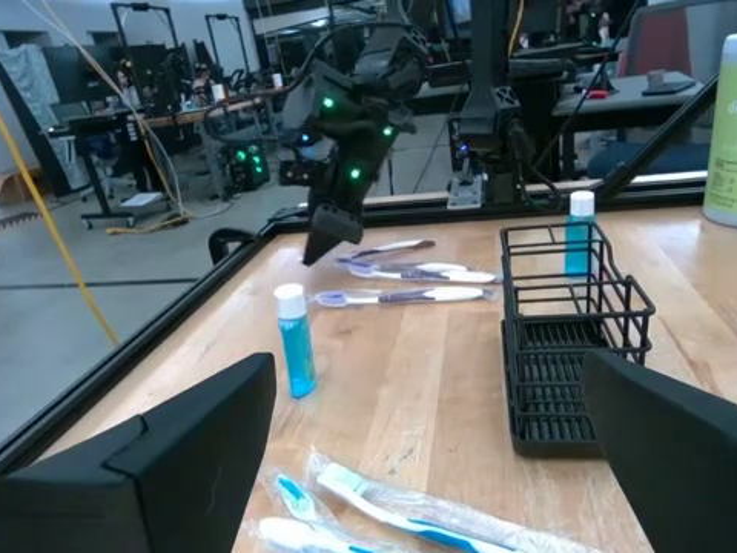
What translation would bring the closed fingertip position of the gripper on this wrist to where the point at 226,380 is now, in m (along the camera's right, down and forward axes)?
(-0.038, -0.002, -0.020)

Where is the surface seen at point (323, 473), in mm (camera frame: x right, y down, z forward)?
(-29, 128, 321)

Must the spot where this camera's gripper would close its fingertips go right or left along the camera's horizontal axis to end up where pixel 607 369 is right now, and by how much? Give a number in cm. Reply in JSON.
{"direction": "right", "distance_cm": 3.4}

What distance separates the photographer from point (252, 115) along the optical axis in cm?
492.2

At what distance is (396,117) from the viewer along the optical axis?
1.822 ft

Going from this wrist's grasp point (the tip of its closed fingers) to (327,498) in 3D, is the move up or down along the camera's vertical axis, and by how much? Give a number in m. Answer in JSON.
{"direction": "down", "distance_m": 0.118}

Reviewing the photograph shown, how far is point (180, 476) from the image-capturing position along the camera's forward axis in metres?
0.068

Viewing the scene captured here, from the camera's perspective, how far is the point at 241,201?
454.5 cm

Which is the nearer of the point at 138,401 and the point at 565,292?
the point at 138,401

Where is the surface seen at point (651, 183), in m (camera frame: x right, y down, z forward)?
(0.416, -0.136, 0.715)

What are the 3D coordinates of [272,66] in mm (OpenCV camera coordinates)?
(-944, -2069, 4935)

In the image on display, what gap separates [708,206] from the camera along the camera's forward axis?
0.613 meters

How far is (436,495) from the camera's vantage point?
300mm

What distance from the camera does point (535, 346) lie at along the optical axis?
1.340 ft

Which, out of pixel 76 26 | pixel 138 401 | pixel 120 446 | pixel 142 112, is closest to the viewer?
pixel 120 446

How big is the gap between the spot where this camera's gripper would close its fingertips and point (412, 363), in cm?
32.8

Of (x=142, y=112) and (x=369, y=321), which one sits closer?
(x=369, y=321)

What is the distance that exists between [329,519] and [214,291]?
15.86 inches

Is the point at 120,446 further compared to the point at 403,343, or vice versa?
the point at 403,343

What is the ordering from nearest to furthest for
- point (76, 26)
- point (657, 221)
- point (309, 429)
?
point (309, 429) < point (657, 221) < point (76, 26)

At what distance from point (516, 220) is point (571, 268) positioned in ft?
0.689

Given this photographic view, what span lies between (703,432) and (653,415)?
0.037 ft

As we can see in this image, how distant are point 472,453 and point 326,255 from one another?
1.382 ft

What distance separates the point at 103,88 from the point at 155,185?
0.919 m

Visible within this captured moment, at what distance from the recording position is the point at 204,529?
75 mm

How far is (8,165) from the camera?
5424 millimetres

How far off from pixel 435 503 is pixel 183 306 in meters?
0.396
